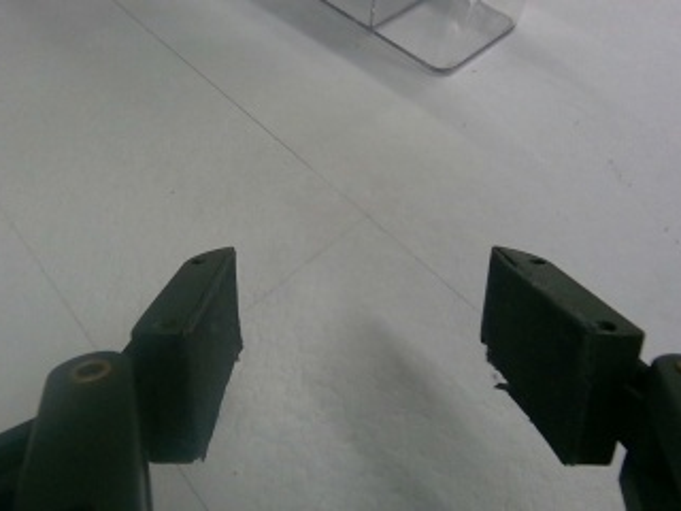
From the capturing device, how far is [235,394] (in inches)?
5.02

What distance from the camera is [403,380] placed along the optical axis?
13.3cm

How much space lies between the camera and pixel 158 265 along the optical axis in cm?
14.7

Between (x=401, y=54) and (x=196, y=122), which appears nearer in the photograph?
(x=196, y=122)

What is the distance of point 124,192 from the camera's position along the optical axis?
0.160 metres

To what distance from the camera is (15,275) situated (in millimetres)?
142

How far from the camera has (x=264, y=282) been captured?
0.479 feet

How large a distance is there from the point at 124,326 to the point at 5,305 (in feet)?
0.126

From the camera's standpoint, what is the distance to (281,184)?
0.166 metres

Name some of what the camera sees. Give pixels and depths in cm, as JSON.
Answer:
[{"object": "box", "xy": [435, 26], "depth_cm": 21.4}]

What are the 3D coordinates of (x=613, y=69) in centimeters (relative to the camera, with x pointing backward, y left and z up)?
(-20.9, -12.1, 8.3)

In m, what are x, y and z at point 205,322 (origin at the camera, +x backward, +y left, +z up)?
(-0.074, 0.022, -0.011)

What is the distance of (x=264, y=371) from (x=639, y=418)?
92 millimetres

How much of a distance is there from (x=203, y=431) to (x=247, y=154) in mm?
120

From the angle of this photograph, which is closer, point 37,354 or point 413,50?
point 37,354

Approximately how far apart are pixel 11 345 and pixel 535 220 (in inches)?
6.76

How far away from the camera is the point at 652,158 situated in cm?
18.2

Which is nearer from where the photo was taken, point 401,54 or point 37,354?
point 37,354
